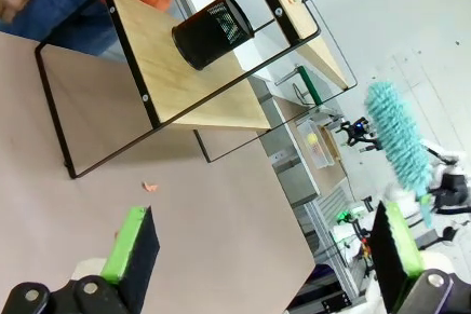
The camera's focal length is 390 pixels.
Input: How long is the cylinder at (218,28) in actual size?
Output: 11.2 cm
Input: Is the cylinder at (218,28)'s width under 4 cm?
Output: no
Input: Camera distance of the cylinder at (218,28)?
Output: 55.9 cm
